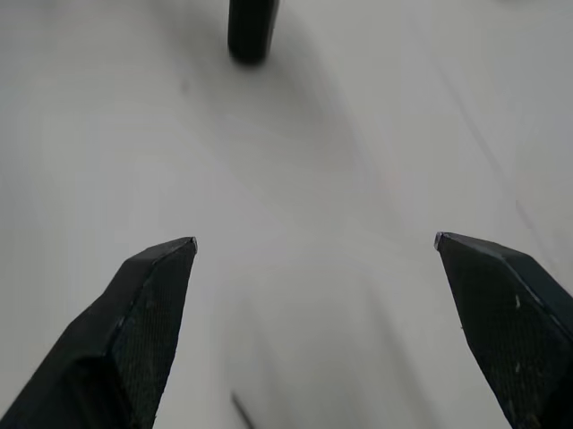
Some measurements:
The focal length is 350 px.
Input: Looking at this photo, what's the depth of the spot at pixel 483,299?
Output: Around 3.1 in
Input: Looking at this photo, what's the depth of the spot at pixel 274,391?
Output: Around 7.1 in
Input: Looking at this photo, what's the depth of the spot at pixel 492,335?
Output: Around 2.9 in
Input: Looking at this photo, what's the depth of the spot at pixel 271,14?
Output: Around 9.9 in
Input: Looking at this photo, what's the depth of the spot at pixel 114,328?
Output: Around 2.3 in
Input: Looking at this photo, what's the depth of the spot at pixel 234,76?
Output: Around 10.7 in
